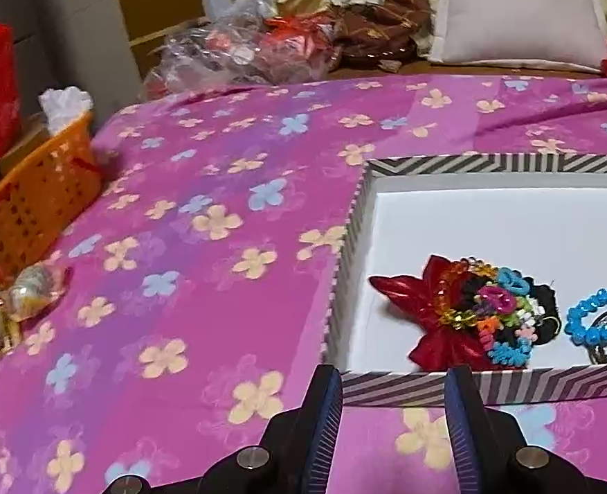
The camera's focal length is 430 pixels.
Pick the farther one: the surface at x=86, y=463 or the surface at x=263, y=472. the surface at x=86, y=463
quick check: the surface at x=127, y=458 or the surface at x=431, y=19 closer to cam? the surface at x=127, y=458
Which is further off, the surface at x=305, y=18 or the surface at x=379, y=310? the surface at x=305, y=18
Is the surface at x=373, y=19 more distant from the camera than 60 cm? yes
